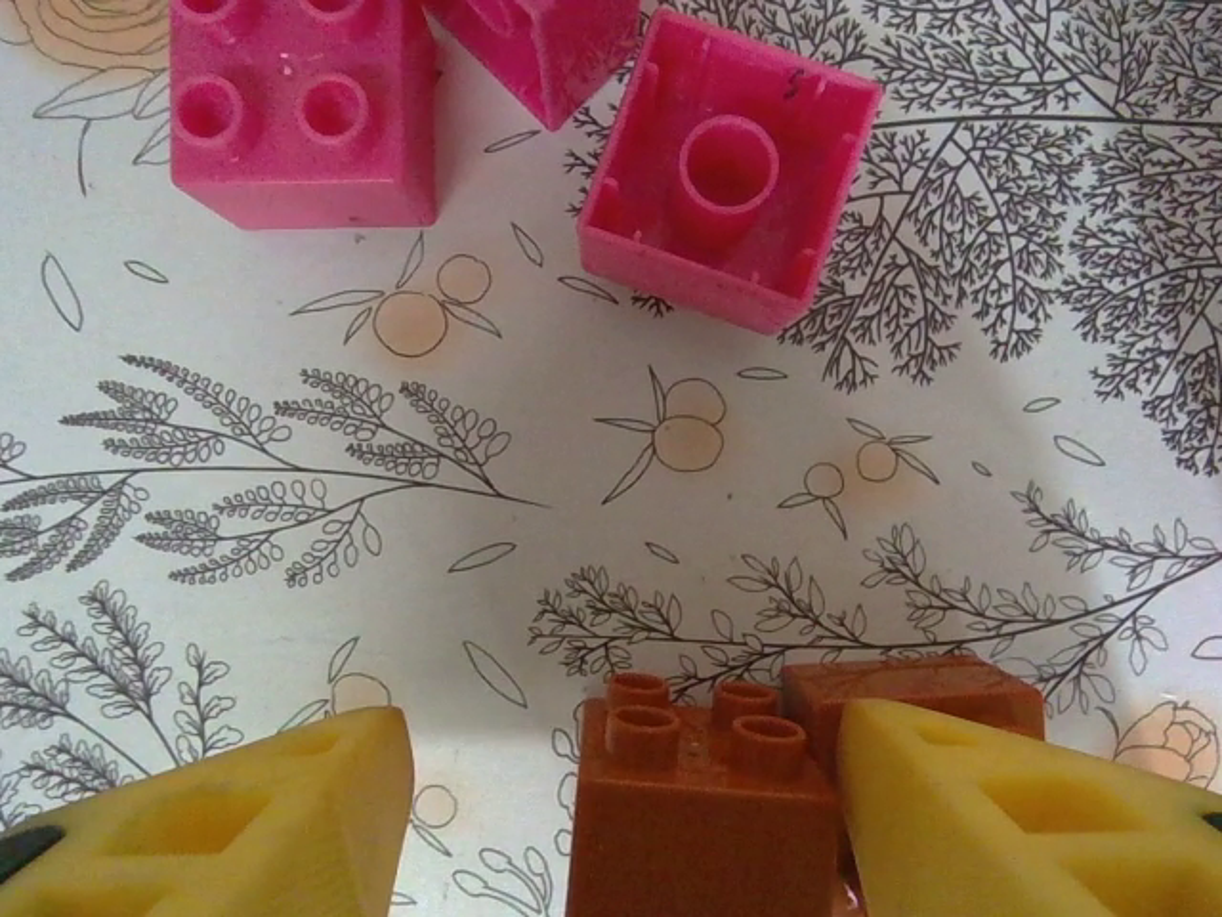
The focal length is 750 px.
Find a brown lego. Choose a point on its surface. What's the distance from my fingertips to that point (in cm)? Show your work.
Where the fingertips would meet: at (626, 742), depth ≈ 9.3 cm
Brown lego: at (707, 816), depth ≈ 8.6 cm
Forward = object depth − fingertip depth = 8.6 − 9.3 = -0.7 cm
Right of the fingertips ≈ 0.9 cm
Down from the fingertips ≈ 0.6 cm
Straight-line distance = √(forward² + right² + down²) = √((-0.7)² + 0.9² + 0.6²) = 1.3 cm
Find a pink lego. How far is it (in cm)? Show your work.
Position in the image: (736, 144)
Edge pixels: (611, 136), (839, 216)
Apparent size = √((839 − 611)² + (216 − 136)²) = 242 px
Physical size ≈ 3.1 cm
Depth = focal length × physical size ÷ apparent size = 750 × 3.1 ÷ 242 = 9.6 cm
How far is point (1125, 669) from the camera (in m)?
0.119
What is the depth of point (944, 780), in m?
0.069
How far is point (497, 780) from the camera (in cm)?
11.7
